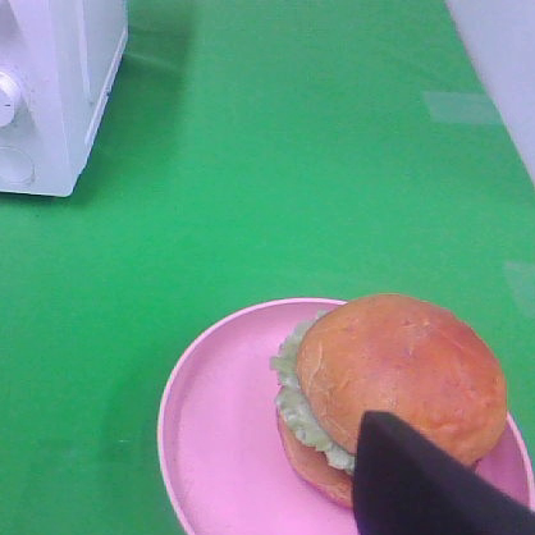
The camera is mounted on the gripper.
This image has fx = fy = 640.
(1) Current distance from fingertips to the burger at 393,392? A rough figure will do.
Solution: 0.22 metres
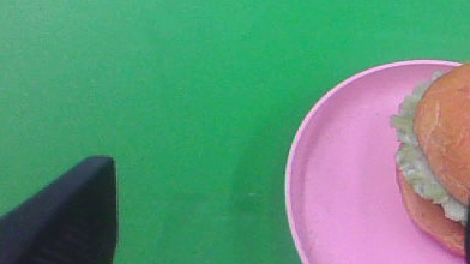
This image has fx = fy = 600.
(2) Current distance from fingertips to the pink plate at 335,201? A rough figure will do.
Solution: 0.27 metres
